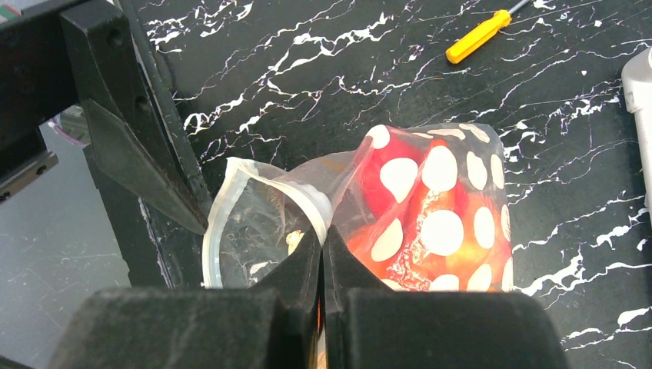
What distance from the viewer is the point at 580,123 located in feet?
1.030

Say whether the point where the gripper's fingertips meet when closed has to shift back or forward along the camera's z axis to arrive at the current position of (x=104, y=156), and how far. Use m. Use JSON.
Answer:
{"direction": "forward", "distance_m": 0.033}

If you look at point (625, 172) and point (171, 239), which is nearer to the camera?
point (625, 172)

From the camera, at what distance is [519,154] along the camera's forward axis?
32.5cm

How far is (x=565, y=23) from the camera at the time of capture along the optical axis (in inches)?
12.72

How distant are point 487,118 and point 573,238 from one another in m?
0.138

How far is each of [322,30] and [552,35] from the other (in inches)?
9.36

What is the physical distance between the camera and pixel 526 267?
12.48 inches

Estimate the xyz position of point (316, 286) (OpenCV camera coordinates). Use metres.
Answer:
(-0.003, 0.025, 0.085)

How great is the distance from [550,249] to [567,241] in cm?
1.6

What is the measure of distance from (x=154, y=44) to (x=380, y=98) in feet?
1.036

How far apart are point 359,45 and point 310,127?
107mm

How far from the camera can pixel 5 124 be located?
0.129 meters

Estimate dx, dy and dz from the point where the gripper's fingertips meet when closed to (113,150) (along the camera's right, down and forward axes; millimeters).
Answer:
(-109, -39, 23)

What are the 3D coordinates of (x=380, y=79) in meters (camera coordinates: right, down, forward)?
(0.059, -0.119, 0.365)

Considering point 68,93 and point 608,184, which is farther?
point 608,184

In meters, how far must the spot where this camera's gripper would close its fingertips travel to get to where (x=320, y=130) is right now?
0.244

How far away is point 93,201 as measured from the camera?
0.452 m

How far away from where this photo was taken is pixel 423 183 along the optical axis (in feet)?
0.628

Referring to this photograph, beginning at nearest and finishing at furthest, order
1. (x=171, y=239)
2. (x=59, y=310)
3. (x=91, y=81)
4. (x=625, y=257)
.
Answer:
(x=91, y=81)
(x=625, y=257)
(x=171, y=239)
(x=59, y=310)

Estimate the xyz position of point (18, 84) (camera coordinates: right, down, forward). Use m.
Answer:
(-0.117, -0.039, 0.126)

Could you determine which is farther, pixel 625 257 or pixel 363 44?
pixel 363 44

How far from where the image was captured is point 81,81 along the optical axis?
0.477 feet

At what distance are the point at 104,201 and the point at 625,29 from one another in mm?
619

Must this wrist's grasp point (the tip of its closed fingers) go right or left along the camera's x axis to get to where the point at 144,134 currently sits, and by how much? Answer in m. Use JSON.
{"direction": "left", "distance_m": 0.088}

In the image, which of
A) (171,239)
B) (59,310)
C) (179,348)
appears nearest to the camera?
(179,348)

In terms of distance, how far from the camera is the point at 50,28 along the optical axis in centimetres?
12.4
